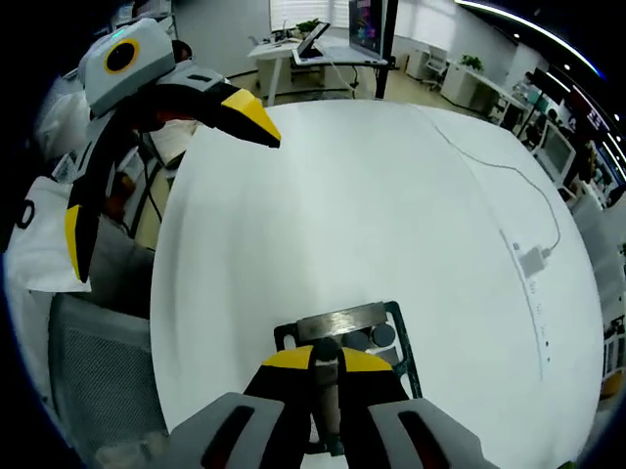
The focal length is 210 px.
Question: Is the gap between the camera and the spot at (290, 357) smaller than 70 millimetres?
Answer: No.

Question: Is the gap between the camera and the vise at (337, 320) smaller than 400 millimetres?
Answer: Yes.

Question: Is the gap between the camera and the spot at (172, 287) smaller than 300 millimetres?
Answer: Yes.

Question: Is the gap between the camera and the spot at (474, 150) smaller than 790 millimetres?
Answer: Yes.

Question: Is the gap between the camera and the spot at (463, 123) smaller than 980 millimetres?
Answer: Yes.

Question: Is the gap between the camera and the spot at (426, 333) smaller than 100 millimetres?
Answer: No.

Question: What is the distance between the camera and the spot at (368, 262)? Tell me briefly.
Answer: Around 241 millimetres.

